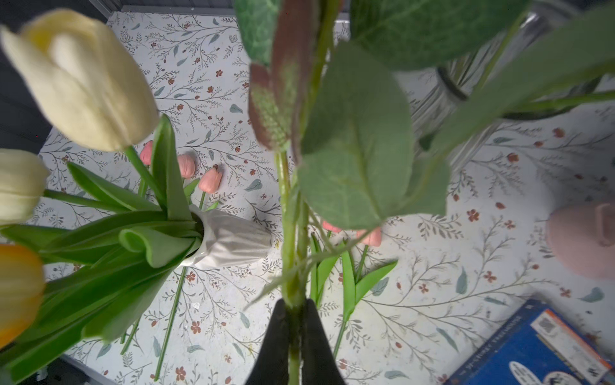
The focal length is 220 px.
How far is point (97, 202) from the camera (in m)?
0.152
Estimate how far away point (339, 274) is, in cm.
33.2
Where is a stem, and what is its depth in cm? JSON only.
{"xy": [180, 281], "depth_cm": 36.8}
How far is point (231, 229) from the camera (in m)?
0.231
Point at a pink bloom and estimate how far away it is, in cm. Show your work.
Pixel: (184, 159)
Edges: (184, 154), (189, 177)
Apparent size = √((189 − 184)² + (177 − 154)²) = 24 px
Real size ≈ 4.3 cm
Distance = focal length × real size / apparent size = 220 × 4.3 / 24 = 39.4 cm
